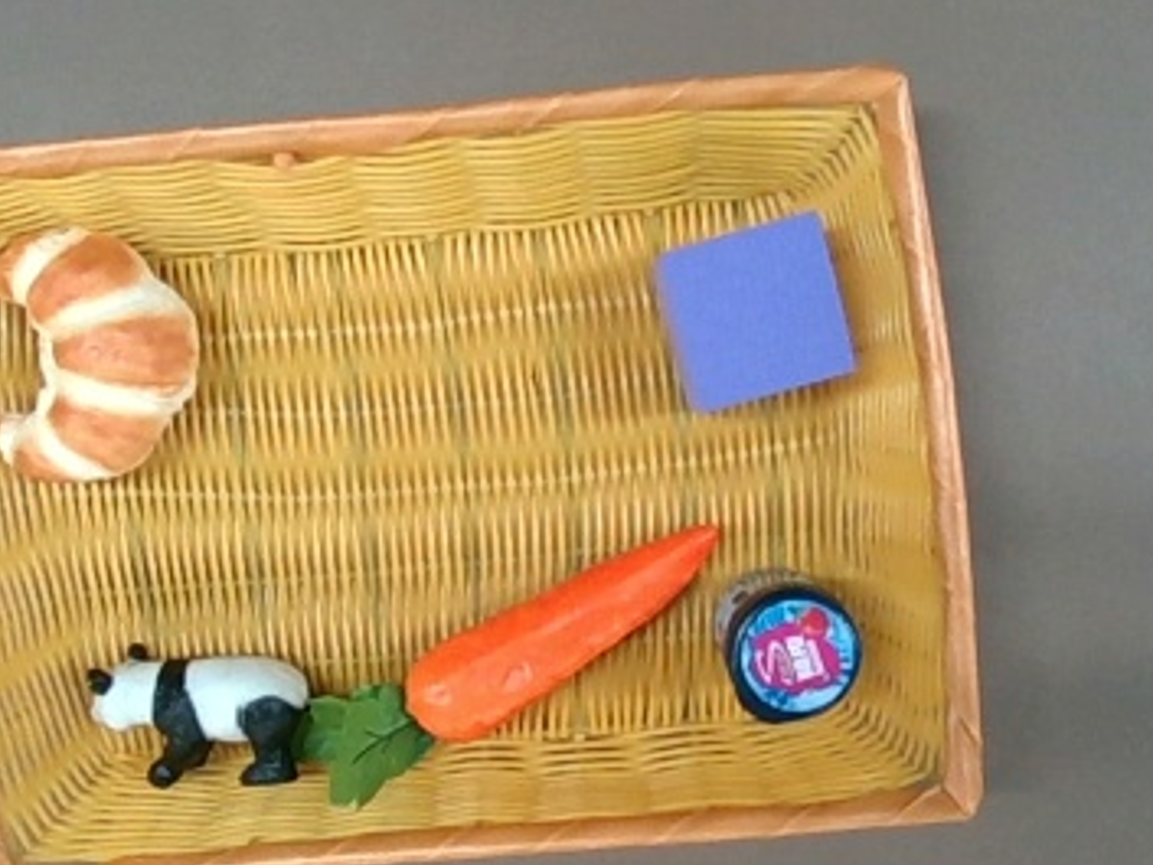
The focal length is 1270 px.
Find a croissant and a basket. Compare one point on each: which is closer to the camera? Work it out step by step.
Croissant: at (119, 328), depth ≈ 47.9 cm
Basket: at (439, 422), depth ≈ 52.9 cm
Comparison: 47.9 < 52.9
Answer: croissant
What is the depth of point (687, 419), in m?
0.526
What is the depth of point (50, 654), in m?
0.526
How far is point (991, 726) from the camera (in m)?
0.543
